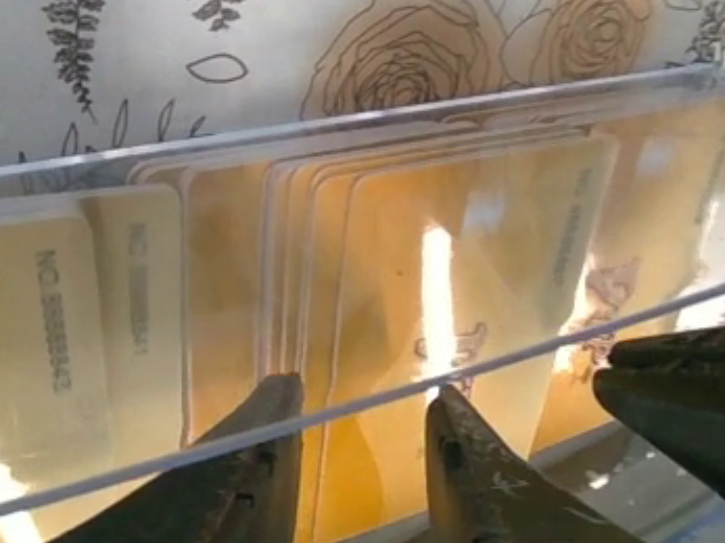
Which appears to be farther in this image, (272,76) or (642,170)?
(642,170)

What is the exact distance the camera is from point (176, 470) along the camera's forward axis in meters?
0.101

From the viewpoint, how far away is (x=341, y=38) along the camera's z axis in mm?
143

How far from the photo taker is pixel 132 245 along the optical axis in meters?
0.130

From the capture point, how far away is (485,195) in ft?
0.495

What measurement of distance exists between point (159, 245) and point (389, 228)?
37 millimetres

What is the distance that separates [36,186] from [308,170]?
3.9cm

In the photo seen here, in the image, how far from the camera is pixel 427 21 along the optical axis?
0.149 m

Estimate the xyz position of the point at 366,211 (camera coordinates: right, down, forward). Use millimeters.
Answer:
(1, -9, 143)

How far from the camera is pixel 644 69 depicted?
7.17 inches

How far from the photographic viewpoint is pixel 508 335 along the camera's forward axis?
16.2cm

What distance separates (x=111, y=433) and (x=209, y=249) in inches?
1.28

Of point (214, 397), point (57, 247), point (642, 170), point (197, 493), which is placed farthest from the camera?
point (642, 170)

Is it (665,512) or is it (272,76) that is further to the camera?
(665,512)

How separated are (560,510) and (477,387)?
89 millimetres

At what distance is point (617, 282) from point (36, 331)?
103 mm

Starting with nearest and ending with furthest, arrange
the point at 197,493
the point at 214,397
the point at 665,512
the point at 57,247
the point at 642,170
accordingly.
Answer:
the point at 197,493 → the point at 57,247 → the point at 214,397 → the point at 642,170 → the point at 665,512

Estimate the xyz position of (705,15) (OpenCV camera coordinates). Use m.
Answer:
(0.070, -0.052, 0.182)

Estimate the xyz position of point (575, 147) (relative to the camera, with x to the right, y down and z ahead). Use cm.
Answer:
(3.7, -2.2, 15.7)

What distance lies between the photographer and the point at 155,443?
0.467 feet

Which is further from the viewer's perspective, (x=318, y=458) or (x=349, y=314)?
(x=318, y=458)

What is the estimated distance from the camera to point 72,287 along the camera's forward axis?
4.99 inches

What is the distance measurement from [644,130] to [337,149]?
0.062m
